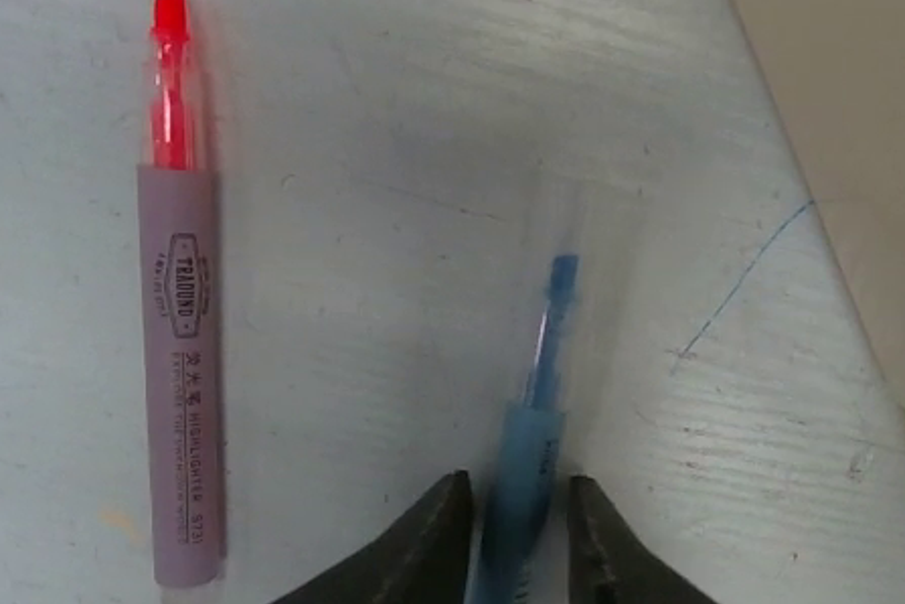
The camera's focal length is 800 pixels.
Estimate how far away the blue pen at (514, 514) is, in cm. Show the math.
Physical span ~ 1.1 cm
Edges: (487, 508), (546, 522)
Apparent span = sqrt((546 - 487)**2 + (522 - 508)**2) = 61 px
Depth = focal length * physical span / apparent span = 800 * 1.1 / 61 = 14.4 cm
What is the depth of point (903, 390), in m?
0.134
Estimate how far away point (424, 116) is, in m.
0.130
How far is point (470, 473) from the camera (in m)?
0.149
